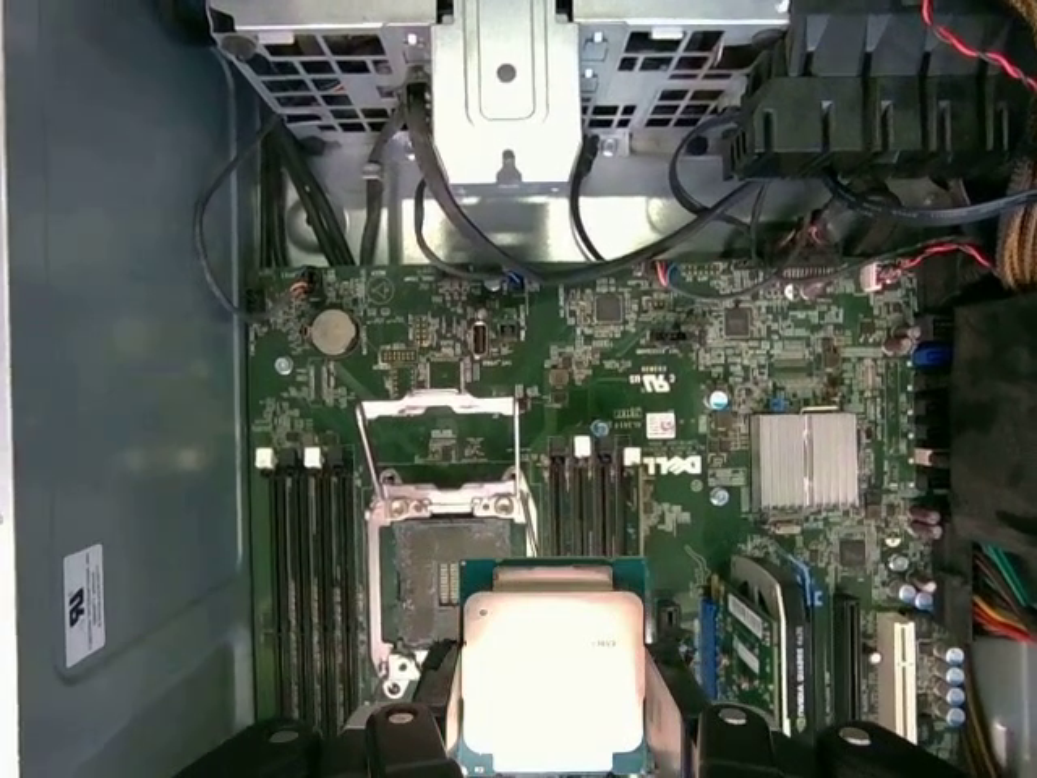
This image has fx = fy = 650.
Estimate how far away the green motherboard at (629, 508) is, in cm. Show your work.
Actual size ≈ 29.7 cm
Edge pixels: (251, 500), (904, 515)
Apparent size = √((904 - 251)² + (515 - 500)²) = 653 px
Depth = focal length · actual size / apparent size = 650 · 29.7 / 653 = 29.6 cm
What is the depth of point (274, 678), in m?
0.285
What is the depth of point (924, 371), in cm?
28.9
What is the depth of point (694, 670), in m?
0.292
